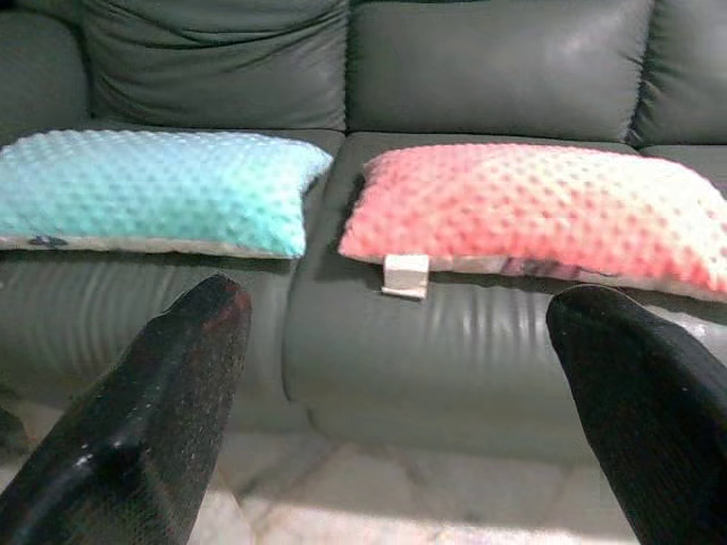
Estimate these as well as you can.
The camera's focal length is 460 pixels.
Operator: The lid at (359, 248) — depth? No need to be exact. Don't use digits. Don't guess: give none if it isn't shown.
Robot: none
Operator: Is the pink pillow at (535, 209) nearer to the camera than the spot at (277, 22), or the other way round? Don't guess: give none if it isn't shown.
Robot: the pink pillow at (535, 209)
Operator: How far does the spot at (127, 103) lie from the point of view of this shot? No need to be exact. Don't use digits.
Robot: eighty-five centimetres
